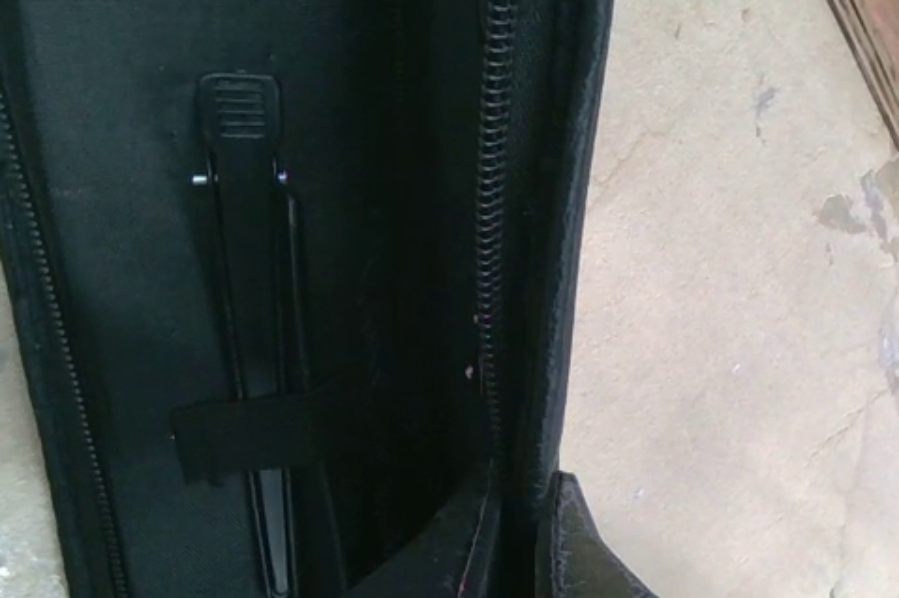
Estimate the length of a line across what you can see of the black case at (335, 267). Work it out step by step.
Real span ≈ 10.4 cm
Edge pixels: (4, 267), (575, 267)
Apparent span = 575 - 4 = 571 px
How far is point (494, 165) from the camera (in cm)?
13.1
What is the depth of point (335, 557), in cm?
18.9
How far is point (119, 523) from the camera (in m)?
0.167
